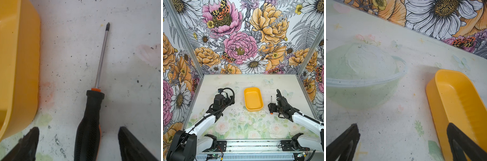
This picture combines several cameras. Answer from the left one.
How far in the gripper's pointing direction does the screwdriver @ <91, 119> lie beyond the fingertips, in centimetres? Approx. 2.8 cm
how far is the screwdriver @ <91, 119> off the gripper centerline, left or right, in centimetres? Right by 1.7 cm
